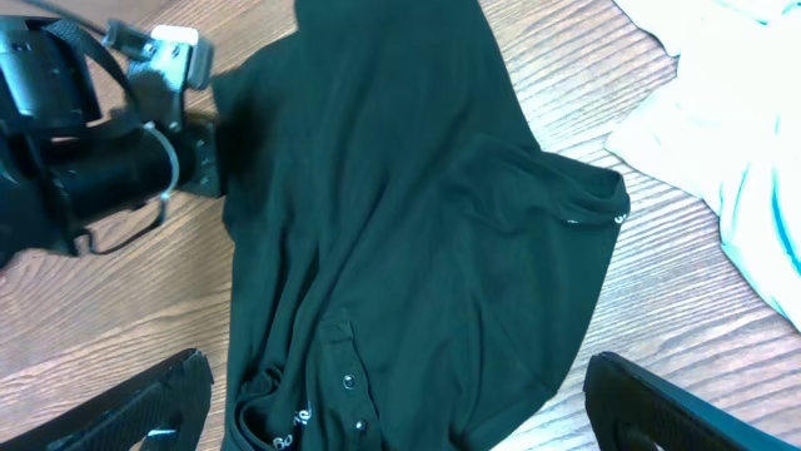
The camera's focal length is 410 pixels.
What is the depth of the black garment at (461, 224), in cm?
36.5
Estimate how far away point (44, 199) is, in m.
0.222
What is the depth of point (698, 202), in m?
0.299
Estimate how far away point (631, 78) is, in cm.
33.0
